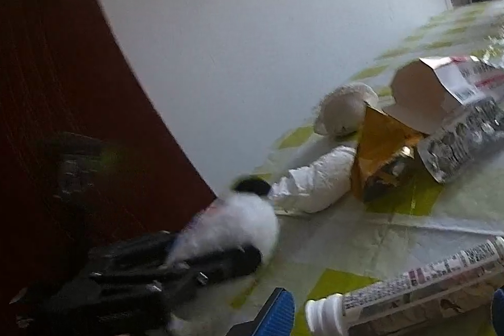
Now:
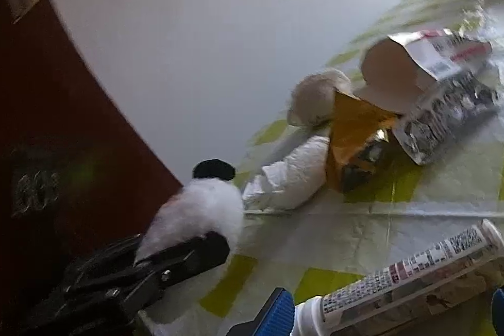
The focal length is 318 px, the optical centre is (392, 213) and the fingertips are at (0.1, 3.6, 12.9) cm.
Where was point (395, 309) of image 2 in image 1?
[411, 309]
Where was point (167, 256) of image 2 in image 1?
[204, 261]
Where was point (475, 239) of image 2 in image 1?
[488, 252]
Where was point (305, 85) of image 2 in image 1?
[334, 96]
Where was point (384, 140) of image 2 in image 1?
[409, 156]
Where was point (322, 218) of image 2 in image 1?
[342, 224]
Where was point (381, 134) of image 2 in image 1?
[406, 151]
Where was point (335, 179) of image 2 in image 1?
[358, 188]
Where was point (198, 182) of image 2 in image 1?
[239, 197]
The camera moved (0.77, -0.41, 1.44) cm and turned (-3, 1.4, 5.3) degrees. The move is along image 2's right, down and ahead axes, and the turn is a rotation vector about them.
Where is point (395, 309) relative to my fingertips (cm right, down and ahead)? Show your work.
Same point in image 1: (411, 309)
Lens distortion: small
Without the rotation = (411, 309) rotated by (3, -1.4, -5.3) degrees = (411, 289)
Disparity in y = 289 - 309 = -20 px
Pixels from centre = 289 - 213 = 76 px
Depth = (focal length × move down - pixels from centre × move ahead) / disparity = (318 × (-0.41) - 76 × 1.44) / (-20) = (-130.38 - 109.44) / (-20) = -239.82 / (-20) = 12.0 cm
Right of the camera = (x - centre x) × depth / focal length = (395 - 392) × 12.0 / 318 = 0.1 cm
Down from the camera = (y - centre y) × depth / focal length = (309 - 213) × 12.0 / 318 = 3.6 cm
From the fingertips = (right, down, depth) - fingertips = (0.1, 3.6, 12.0) - (0.1, 3.6, 12.9) = (0.0, 0.0, -0.9) cm
Would closing now pinch that exact spot? yes
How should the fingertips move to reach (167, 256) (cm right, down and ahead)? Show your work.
Same point in image 1: (204, 261)
Lens distortion: too large to triangulate
Depth ≈ 13.0 cm
Right of the camera ≈ -11.3 cm
Down from the camera ≈ 2.2 cm
From the fingertips = (right, down, depth) - fingertips = (-11.3, 2.2, 13.0) - (0.1, 3.6, 12.9) = (-11.4, -1.4, 0.1) cm
Would closing now pinch that exact spot? no
